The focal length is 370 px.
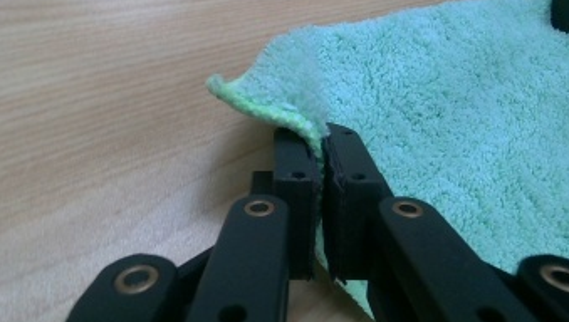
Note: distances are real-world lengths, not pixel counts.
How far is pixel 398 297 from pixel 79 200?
92mm

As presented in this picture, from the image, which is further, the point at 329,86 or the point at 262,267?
the point at 329,86

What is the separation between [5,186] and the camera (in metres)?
0.10

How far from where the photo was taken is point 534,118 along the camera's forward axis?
0.16 metres

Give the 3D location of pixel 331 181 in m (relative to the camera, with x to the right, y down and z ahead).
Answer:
(0.011, 0.005, 0.089)

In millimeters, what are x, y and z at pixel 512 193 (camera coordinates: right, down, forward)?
(84, 12, 132)

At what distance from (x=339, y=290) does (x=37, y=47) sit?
132mm

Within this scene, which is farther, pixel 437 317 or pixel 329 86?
pixel 329 86

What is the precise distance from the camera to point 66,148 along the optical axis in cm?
11.4

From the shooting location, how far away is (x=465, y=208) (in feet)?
0.40

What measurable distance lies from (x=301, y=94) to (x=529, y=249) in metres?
0.09

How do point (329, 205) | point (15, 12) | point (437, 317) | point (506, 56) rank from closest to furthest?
point (437, 317)
point (329, 205)
point (15, 12)
point (506, 56)

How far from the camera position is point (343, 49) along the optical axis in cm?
14.3

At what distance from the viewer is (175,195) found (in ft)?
0.38

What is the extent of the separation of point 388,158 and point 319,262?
4.7cm

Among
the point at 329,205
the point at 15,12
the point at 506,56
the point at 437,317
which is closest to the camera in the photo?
the point at 437,317

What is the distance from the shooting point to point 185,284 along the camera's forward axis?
6.7 cm

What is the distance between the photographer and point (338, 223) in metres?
0.08

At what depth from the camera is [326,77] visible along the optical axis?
13.4 centimetres

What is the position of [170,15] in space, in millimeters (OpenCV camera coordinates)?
(-47, -59, 149)

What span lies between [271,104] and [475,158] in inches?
3.40

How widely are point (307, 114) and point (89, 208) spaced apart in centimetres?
7.0

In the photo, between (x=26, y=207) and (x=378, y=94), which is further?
(x=378, y=94)
